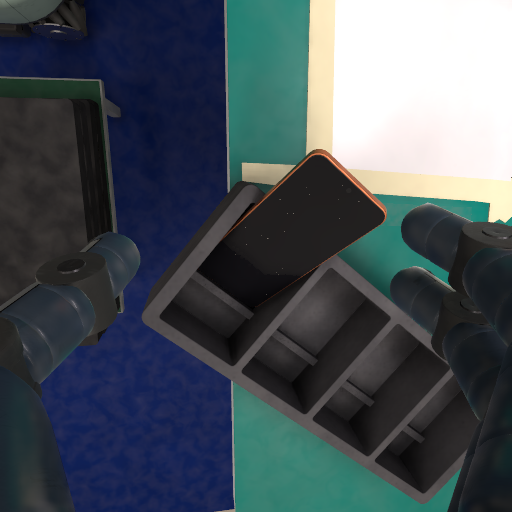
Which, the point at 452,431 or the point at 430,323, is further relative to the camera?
the point at 452,431

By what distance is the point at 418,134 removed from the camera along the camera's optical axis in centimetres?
35.3

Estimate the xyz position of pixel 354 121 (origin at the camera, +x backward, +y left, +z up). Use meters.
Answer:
(-0.341, -0.090, 0.123)

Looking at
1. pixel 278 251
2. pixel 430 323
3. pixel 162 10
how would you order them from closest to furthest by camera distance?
pixel 430 323, pixel 278 251, pixel 162 10

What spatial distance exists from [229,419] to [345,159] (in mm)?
1171

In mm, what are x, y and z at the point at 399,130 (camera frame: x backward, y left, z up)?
(-350, -134, 117)

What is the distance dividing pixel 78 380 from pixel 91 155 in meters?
0.793

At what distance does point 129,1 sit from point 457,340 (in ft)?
3.785

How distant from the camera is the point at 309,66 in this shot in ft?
1.062

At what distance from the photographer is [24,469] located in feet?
0.179

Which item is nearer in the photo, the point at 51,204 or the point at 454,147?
the point at 454,147

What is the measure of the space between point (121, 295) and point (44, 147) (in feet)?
1.177

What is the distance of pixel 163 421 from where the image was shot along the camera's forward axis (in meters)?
1.264

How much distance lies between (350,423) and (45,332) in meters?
0.392

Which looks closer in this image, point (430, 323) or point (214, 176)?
point (430, 323)

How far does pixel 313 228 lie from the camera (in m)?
0.278

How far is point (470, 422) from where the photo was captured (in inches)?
15.53

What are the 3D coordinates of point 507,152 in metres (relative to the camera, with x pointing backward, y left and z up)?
(-0.371, -0.250, 0.103)

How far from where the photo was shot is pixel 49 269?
0.104m

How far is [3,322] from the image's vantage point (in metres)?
0.082

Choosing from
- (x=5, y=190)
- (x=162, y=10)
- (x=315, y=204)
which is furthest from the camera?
(x=162, y=10)

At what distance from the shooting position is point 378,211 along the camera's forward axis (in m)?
0.256

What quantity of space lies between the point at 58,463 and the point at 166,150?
1072 millimetres
